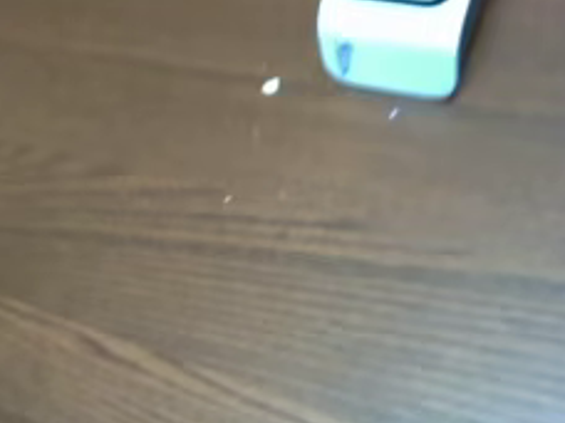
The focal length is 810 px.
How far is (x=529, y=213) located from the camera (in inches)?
19.62

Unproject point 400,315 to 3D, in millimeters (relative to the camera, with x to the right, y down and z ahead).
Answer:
(68, 63, 489)

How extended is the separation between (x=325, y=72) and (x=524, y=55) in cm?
12.6

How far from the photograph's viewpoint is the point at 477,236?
1.641 feet

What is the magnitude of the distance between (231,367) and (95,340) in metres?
0.10

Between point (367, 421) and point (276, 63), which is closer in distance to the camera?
point (367, 421)

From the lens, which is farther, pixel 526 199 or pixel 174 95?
pixel 174 95

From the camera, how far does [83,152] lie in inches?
23.69

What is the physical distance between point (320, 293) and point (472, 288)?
3.50 inches

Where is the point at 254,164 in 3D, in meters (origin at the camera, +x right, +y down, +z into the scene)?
(-0.021, -0.031, 0.560)

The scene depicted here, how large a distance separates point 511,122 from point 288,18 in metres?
0.18

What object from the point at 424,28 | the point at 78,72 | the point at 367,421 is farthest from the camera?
the point at 78,72

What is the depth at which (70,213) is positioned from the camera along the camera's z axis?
580 millimetres

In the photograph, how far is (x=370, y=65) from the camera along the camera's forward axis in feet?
1.77

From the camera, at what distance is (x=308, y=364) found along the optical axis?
488 mm

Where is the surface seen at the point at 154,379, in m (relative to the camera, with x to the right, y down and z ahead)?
(-0.083, 0.109, 0.508)

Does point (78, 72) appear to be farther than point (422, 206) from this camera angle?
Yes

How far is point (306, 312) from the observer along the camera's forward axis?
1.651 ft

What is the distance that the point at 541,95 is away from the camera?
0.53 m

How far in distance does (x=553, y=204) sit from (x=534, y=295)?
0.06 m

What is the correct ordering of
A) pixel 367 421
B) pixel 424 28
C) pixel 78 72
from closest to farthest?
pixel 367 421 < pixel 424 28 < pixel 78 72

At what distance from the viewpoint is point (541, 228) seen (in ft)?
1.61

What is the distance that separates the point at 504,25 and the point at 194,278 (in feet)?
0.85
